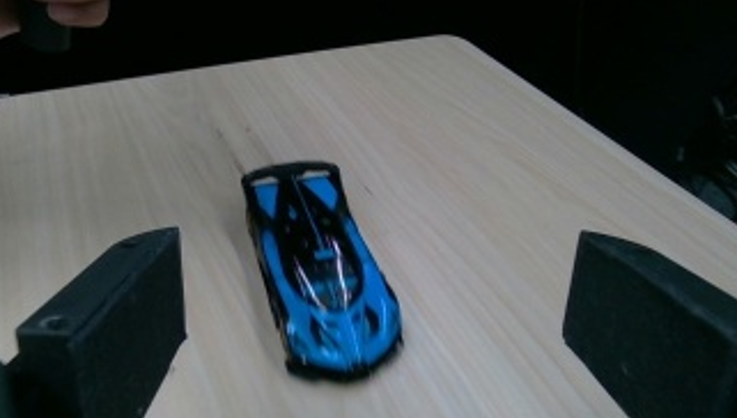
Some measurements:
the car at pixel (322, 265) camera depth: 28.4cm.
point (127, 134) depth: 39.4cm.
more distant: point (639, 122) or point (662, 343): Point (639, 122).
which farther point (600, 175) vs point (435, 203): Point (600, 175).
farther one between point (733, 246) and point (515, 391): Point (733, 246).
distance point (662, 343) to the car at pixel (322, 265): 22.5cm.
